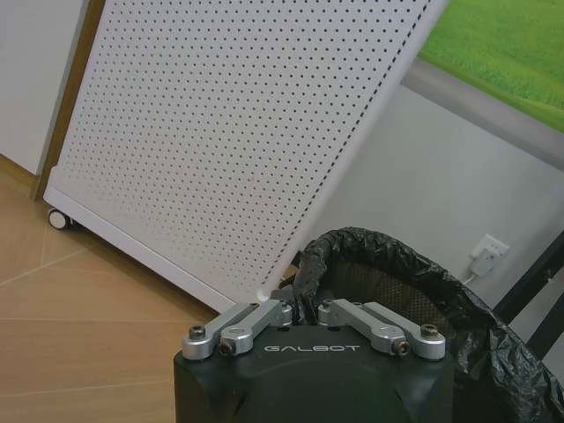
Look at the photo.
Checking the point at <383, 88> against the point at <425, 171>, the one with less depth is the point at <383, 88>.
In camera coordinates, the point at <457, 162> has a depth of 104.3 cm.
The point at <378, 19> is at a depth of 54.8 cm.
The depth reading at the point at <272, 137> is 62.9 cm.
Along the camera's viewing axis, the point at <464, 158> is 103.5 cm out.
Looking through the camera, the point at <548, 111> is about 95.8 cm away.
